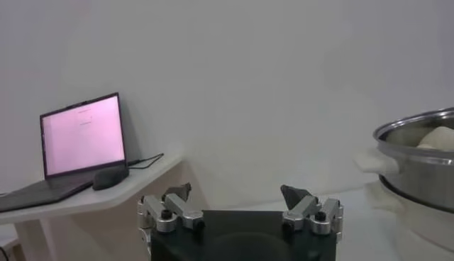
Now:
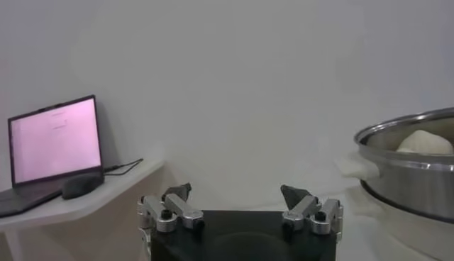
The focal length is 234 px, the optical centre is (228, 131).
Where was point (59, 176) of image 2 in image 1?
[86, 170]
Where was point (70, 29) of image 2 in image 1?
[95, 30]
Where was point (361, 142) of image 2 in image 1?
[380, 138]
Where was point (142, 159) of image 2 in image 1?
[163, 153]
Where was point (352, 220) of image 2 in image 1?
[370, 216]
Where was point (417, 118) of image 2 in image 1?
[439, 114]
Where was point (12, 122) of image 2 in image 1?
[43, 118]
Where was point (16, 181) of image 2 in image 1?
[48, 173]
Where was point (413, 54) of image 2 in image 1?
[437, 48]
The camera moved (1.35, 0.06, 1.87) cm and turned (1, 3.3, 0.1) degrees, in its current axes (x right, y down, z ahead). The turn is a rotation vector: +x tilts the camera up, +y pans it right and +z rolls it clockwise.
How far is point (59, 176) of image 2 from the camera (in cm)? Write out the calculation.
In image 1: (86, 170)
Lens distortion: small
Without the rotation = (86, 170) rotated by (-1, -3.3, -0.1) degrees = (66, 176)
Parallax in x = 66 - 59 = 7 px, too small to triangulate
Estimated depth ≈ 73.3 cm
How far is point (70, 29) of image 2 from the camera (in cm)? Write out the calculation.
In image 1: (95, 30)
Lens distortion: small
Without the rotation = (95, 30) rotated by (-1, -3.3, -0.1) degrees = (77, 32)
Parallax in x = 77 - 70 = 7 px, too small to triangulate
Estimated depth ≈ 74.2 cm
